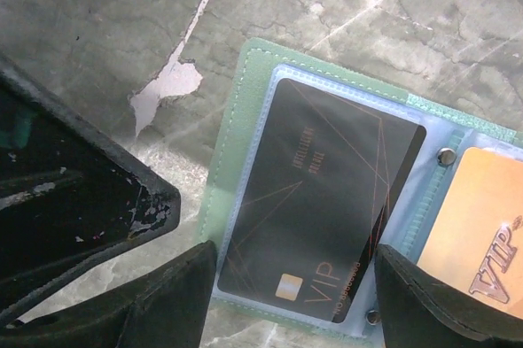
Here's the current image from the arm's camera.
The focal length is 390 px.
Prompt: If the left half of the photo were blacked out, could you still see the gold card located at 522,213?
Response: Yes.

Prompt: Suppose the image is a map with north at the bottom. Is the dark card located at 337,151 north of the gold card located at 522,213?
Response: No.

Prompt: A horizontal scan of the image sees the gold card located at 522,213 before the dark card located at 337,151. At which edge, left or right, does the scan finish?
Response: Left.

